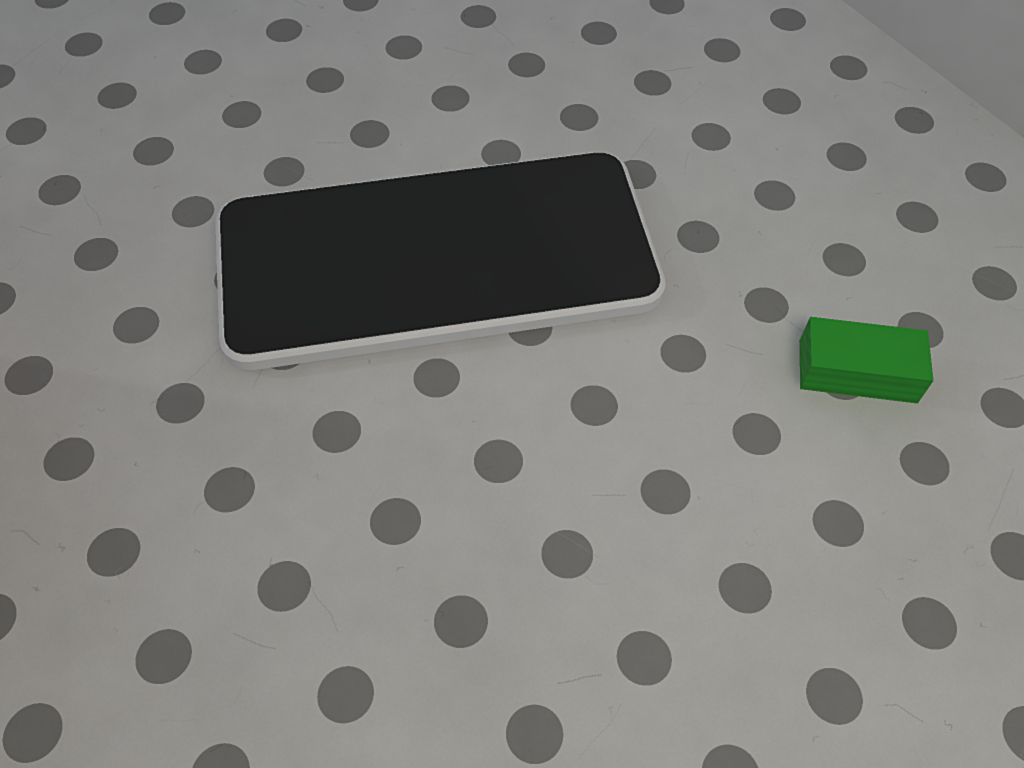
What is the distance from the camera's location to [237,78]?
412mm

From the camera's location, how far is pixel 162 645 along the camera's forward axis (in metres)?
0.283

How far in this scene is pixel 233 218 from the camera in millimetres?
359

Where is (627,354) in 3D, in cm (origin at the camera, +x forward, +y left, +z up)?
(33.9, -4.0, 1.0)

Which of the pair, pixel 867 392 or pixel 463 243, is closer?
pixel 867 392

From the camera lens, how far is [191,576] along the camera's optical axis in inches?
11.57

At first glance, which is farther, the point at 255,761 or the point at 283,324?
the point at 283,324

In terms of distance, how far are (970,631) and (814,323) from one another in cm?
10.7

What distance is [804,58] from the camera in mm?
423

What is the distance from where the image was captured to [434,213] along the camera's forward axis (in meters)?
0.362

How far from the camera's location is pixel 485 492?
310 millimetres

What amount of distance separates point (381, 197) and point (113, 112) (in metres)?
0.126

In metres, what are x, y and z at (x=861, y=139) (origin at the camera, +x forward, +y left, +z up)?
(0.397, -0.142, 0.099)

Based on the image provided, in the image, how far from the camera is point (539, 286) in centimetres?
34.4

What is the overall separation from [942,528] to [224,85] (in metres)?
0.324

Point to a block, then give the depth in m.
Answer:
(865, 360), 0.321 m

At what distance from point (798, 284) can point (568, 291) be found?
0.281ft

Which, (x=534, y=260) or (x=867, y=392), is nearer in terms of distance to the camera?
(x=867, y=392)
